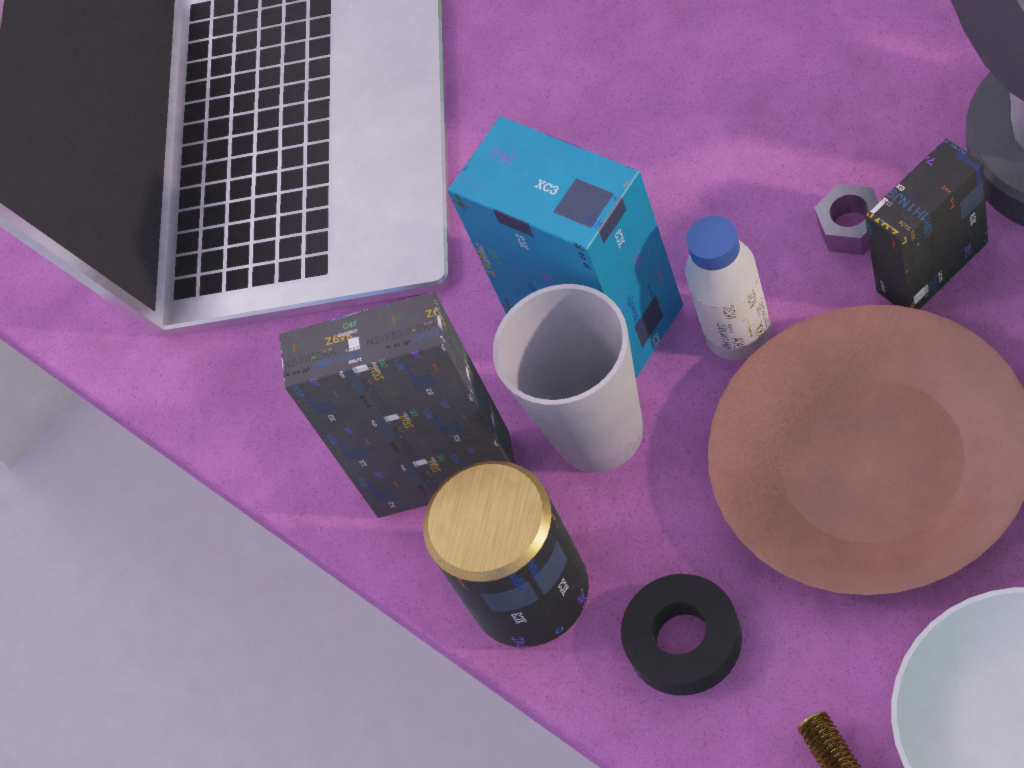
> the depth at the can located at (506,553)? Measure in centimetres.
106.8 cm
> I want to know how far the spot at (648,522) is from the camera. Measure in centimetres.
117.9 cm
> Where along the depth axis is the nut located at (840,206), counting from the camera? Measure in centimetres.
124.2 cm
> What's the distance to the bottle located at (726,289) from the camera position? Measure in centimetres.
114.9 cm
